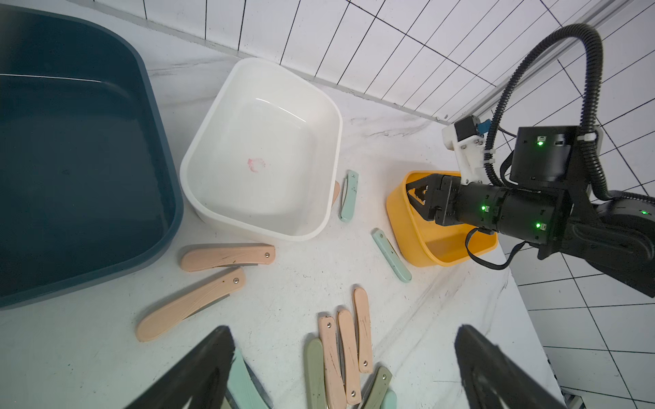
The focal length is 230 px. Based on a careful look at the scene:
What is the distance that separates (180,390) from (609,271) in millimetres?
323

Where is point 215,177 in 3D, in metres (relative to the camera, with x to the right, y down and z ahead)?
(-0.159, -0.034, 0.297)

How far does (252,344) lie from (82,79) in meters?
0.333

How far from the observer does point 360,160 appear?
1.467 ft

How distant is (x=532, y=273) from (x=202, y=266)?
755mm

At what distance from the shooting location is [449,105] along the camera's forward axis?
2.285ft

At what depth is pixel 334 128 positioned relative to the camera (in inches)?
14.47

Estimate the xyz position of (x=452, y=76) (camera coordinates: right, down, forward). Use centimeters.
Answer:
(29.4, -31.4, 59.7)

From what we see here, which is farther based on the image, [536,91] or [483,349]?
[536,91]

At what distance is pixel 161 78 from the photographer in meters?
0.309

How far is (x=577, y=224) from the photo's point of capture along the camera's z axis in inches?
8.64

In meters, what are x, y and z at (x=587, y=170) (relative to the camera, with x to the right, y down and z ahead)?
(0.228, -0.030, 0.211)

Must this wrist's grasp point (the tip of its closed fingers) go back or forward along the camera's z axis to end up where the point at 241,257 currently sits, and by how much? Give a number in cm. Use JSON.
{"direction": "forward", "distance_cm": 17.3}

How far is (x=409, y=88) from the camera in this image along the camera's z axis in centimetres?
60.2

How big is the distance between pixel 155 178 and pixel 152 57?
0.179 meters

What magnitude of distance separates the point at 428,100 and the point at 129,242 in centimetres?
70.6

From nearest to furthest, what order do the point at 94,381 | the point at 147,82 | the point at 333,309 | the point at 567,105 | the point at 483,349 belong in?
the point at 483,349, the point at 94,381, the point at 147,82, the point at 333,309, the point at 567,105

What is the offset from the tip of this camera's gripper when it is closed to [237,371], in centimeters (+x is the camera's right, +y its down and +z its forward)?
(-10.2, 10.5, 13.4)

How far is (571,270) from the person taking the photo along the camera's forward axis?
0.543 metres

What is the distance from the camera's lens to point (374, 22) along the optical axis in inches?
17.13

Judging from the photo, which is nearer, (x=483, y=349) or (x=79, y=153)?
(x=483, y=349)

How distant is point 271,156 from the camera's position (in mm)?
350

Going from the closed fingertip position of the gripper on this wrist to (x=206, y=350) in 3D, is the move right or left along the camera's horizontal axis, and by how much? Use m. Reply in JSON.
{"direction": "left", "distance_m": 0.046}

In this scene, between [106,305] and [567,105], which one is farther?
[567,105]

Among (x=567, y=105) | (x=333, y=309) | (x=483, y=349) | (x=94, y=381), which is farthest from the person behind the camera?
(x=567, y=105)

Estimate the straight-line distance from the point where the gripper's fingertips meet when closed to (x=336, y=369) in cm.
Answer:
22.4

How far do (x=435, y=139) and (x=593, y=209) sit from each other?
451mm
